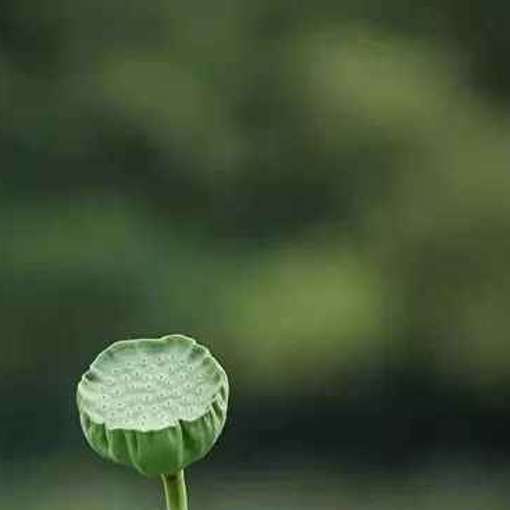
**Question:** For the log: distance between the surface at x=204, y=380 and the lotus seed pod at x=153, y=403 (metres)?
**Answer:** 0.04 m

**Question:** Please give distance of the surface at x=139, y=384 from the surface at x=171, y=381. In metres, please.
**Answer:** 0.02 m

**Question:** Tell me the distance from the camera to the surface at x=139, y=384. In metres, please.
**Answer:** 1.27 m

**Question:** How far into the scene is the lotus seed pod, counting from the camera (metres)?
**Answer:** 1.25 m

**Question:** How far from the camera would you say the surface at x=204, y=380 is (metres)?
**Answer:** 1.26 m

